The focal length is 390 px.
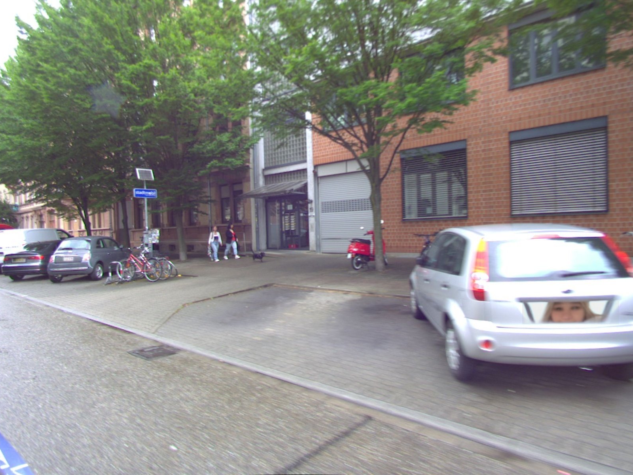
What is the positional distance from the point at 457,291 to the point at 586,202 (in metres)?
9.28

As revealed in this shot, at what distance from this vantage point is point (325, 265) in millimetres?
13775

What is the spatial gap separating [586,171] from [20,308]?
579 inches

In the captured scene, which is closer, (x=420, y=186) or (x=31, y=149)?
(x=420, y=186)

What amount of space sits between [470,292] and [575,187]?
9.71 meters

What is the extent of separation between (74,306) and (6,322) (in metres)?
1.39

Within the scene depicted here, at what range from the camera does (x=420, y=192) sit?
46.3 ft

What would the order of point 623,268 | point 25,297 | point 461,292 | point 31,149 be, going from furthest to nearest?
1. point 31,149
2. point 25,297
3. point 461,292
4. point 623,268

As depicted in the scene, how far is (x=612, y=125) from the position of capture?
1061cm

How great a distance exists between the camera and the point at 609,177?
10.8 meters

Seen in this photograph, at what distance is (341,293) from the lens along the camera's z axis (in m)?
9.03

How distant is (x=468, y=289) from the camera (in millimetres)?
3683

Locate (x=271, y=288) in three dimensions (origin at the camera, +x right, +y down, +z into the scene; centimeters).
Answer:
(-118, 129, 1030)

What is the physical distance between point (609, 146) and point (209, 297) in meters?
11.0

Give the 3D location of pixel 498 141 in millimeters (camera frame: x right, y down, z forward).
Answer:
(5582, -2865, 12372)

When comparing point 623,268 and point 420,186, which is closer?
point 623,268

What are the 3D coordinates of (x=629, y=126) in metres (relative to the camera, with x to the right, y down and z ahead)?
(7.98, -2.76, 10.42)

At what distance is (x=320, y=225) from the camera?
1715cm

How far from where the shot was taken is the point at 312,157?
17.0 metres

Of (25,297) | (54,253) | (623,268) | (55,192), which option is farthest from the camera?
(55,192)

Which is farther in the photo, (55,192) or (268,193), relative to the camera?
(55,192)

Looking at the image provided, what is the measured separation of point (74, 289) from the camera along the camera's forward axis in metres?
11.8

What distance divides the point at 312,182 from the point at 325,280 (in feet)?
24.6
